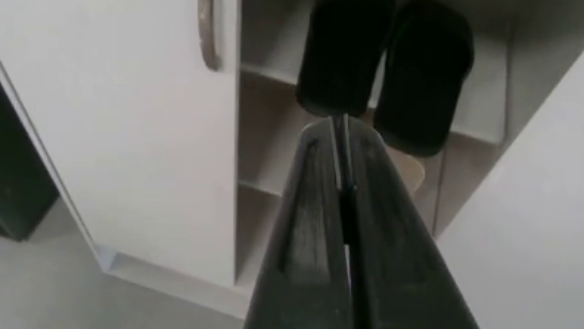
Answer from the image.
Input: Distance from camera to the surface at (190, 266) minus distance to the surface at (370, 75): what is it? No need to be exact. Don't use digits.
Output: thirty-six centimetres
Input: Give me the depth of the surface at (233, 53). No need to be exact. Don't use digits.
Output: forty-five centimetres
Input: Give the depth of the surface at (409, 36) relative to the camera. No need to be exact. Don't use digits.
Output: fifty centimetres
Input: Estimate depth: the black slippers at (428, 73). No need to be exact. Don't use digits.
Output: forty-nine centimetres
